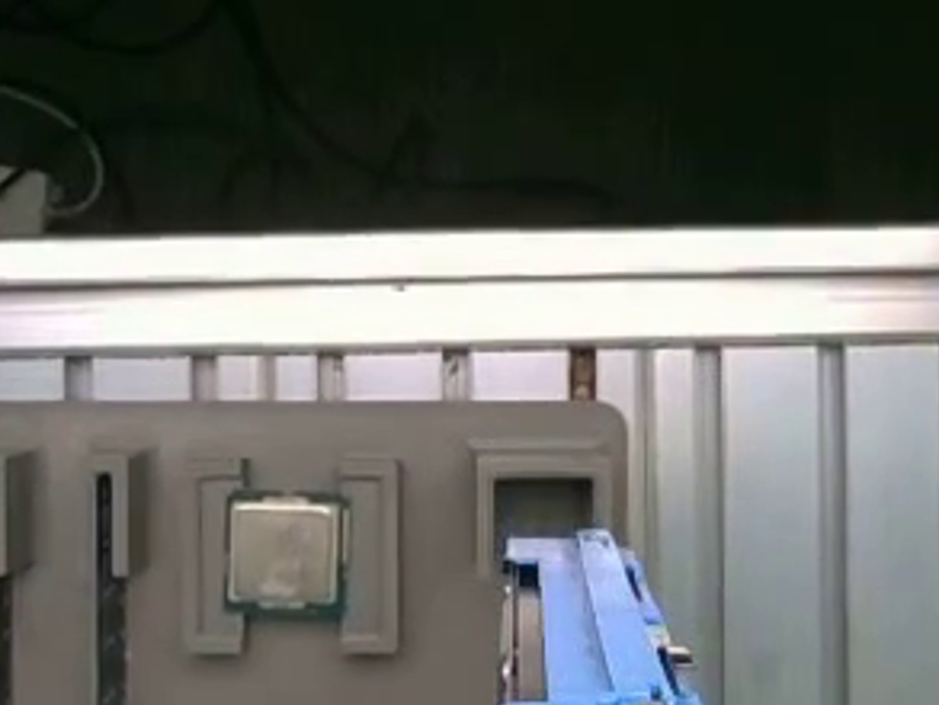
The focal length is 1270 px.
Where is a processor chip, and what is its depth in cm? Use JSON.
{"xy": [286, 543], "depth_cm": 38.2}
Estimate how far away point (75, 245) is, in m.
0.400
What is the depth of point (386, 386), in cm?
40.1
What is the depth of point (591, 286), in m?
0.405
